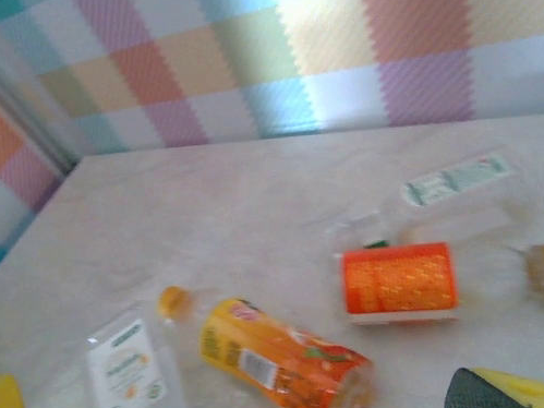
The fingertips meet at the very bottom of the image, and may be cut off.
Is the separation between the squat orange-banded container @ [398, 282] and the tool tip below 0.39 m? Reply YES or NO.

YES

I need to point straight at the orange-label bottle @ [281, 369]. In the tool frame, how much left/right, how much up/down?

right: 0.035 m / down: 0.142 m

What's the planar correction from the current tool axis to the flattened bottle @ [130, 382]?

left: 0.083 m / down: 0.195 m

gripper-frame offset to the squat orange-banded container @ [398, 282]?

right: 0.119 m / down: 0.093 m / forward: 0.189 m

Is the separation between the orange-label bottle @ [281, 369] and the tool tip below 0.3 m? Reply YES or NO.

YES

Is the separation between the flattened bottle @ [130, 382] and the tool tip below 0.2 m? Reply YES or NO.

NO

